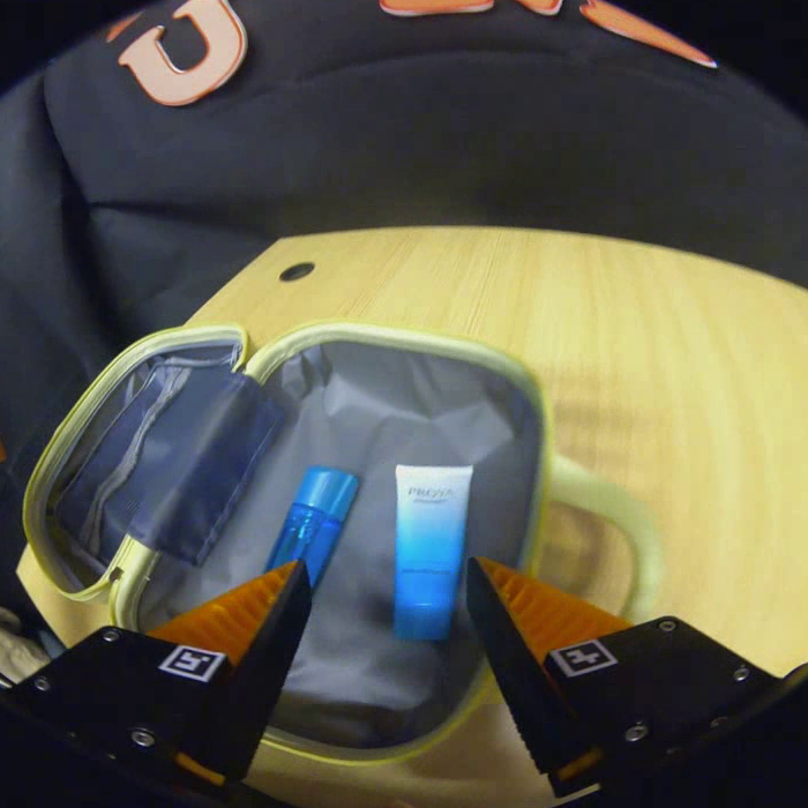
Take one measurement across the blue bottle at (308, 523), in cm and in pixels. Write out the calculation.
True span ≈ 3.7 cm
Edges: (287, 514), (339, 537)
Apparent span = √((339 − 287)² + (537 − 514)²) = 57 px
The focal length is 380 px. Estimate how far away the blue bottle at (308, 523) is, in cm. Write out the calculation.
Depth = focal length × true span ÷ apparent span = 380 × 3.7 ÷ 57 = 24.7 cm
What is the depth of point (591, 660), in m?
0.061
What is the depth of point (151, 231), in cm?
42.4
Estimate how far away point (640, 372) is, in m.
0.250
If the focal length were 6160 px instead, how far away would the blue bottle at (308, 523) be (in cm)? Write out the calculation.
Depth = focal length × true span ÷ apparent span = 6160 × 3.7 ÷ 57 = 399.9 cm
